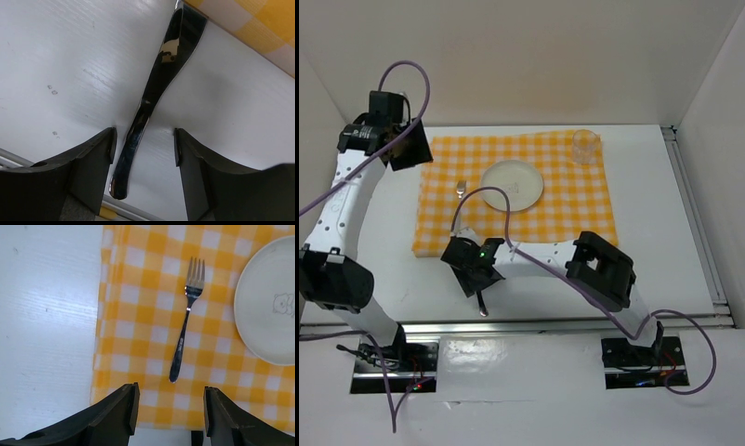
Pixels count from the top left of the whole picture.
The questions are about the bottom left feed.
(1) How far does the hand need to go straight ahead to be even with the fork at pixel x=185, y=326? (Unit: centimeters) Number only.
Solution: 20.2
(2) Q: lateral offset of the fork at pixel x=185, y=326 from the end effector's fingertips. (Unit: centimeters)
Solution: right: 1.3
